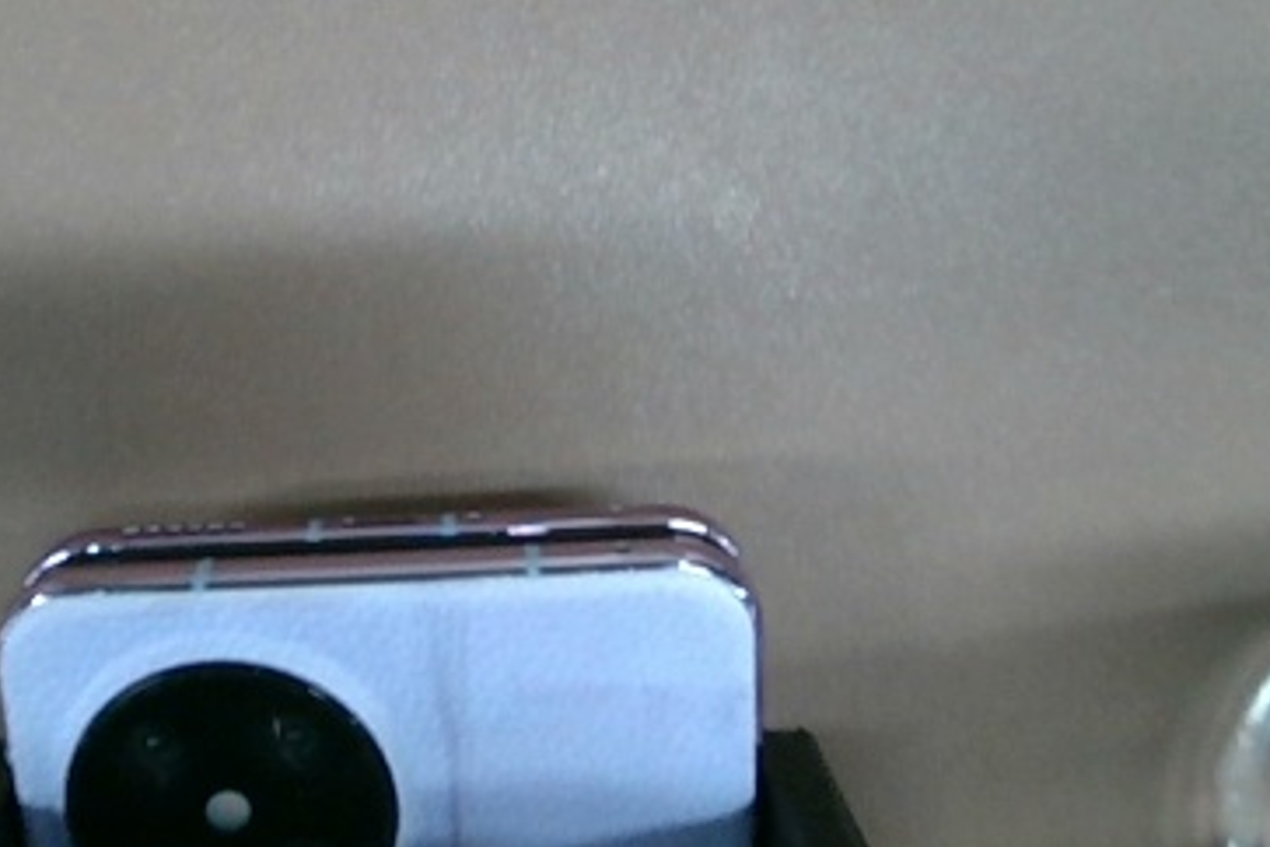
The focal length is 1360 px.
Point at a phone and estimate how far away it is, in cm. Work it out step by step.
Position in the image: (386, 785)
Edges: (26, 812), (750, 812)
Size in the image = 750 − 26 = 724 px
Real size ≈ 7.2 cm
Distance = focal length × real size / size in the image = 1360 × 7.2 / 724 = 13.5 cm
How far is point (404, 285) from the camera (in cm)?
16.5
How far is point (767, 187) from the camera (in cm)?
16.8
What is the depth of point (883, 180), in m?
0.169
